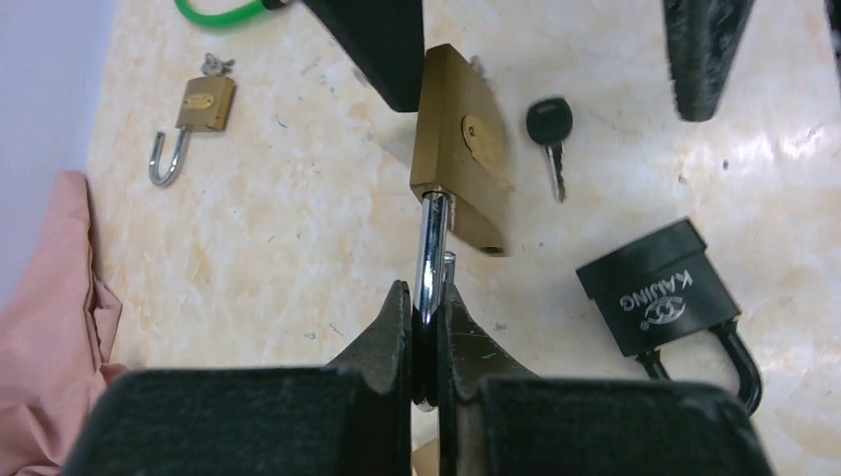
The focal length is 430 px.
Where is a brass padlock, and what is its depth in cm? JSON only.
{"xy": [459, 161], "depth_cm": 13.1}
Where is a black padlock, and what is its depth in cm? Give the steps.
Position in the image: (656, 288)
Endpoints: (636, 356), (736, 304)
Size in the image = sqrt((736 - 636)**2 + (356 - 304)**2) = 113 px
Actual size ~ 4.7 cm
Distance = focal length * actual size / size in the image = 430 * 4.7 / 113 = 17.9 cm
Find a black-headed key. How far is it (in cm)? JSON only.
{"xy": [550, 113], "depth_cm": 25.3}
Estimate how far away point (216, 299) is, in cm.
36.9
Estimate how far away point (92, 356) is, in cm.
41.6
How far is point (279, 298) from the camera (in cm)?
33.5
